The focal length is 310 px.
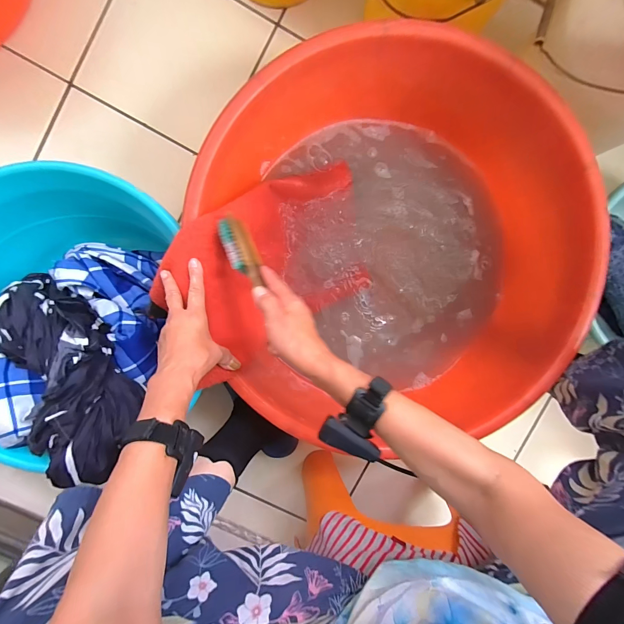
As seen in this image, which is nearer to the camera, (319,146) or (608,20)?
(608,20)

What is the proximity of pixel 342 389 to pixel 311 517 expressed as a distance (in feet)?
1.246

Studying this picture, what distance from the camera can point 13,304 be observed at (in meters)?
0.477

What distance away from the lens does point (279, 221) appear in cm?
61.0

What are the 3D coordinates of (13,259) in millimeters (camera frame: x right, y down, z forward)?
(-562, -99, 600)

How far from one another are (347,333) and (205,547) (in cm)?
41.6

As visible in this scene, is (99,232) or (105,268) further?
(99,232)

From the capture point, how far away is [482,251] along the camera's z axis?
2.195 ft

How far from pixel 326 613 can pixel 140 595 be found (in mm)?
235

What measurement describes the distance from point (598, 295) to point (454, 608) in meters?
0.477

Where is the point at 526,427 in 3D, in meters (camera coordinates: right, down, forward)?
(0.501, 0.269, 0.721)

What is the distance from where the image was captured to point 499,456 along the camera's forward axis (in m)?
0.285

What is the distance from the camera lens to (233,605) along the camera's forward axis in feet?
1.046

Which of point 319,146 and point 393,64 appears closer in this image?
point 393,64

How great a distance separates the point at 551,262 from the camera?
21.90 inches

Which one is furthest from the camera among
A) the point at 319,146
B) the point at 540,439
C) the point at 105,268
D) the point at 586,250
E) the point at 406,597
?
the point at 540,439

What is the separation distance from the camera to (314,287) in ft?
2.091

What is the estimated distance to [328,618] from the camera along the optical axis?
34.0 centimetres

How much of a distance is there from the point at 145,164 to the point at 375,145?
0.475 meters

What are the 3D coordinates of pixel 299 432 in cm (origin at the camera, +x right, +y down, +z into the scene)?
(-1.8, 18.9, 48.7)

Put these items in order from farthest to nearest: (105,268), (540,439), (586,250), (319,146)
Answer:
(540,439) → (319,146) → (105,268) → (586,250)

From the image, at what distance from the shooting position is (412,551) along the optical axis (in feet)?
1.422

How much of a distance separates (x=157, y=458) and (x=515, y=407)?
0.521m
